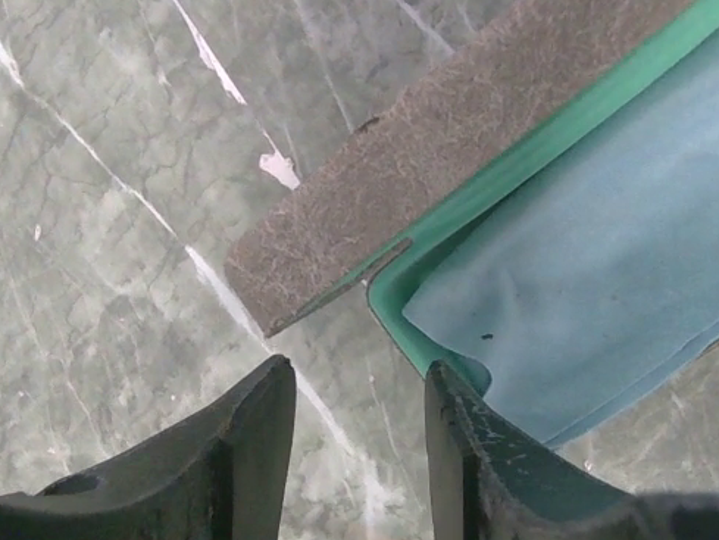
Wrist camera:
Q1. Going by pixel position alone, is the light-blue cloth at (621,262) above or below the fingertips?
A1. above

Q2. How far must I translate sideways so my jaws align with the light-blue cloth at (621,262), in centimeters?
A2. 6.9 cm right

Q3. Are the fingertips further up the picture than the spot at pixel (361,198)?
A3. no

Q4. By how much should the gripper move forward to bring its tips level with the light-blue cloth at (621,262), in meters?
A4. 0.033 m

